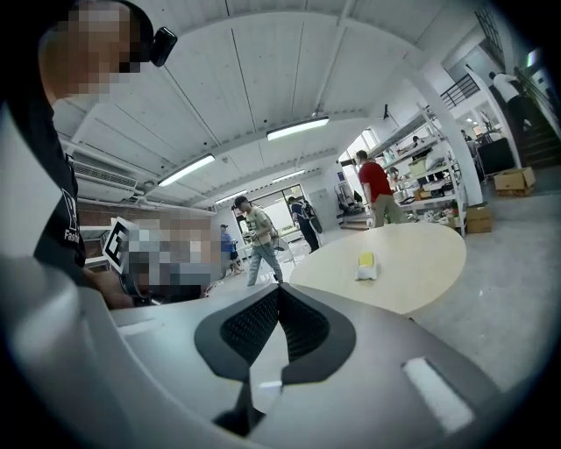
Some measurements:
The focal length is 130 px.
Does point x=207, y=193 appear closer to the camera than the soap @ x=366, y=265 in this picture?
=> no
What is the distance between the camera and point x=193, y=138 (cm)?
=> 178.5 centimeters
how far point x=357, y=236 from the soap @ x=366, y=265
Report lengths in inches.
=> 26.9 inches
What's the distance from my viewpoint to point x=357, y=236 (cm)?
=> 109.5 centimeters
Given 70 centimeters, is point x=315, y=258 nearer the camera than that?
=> no
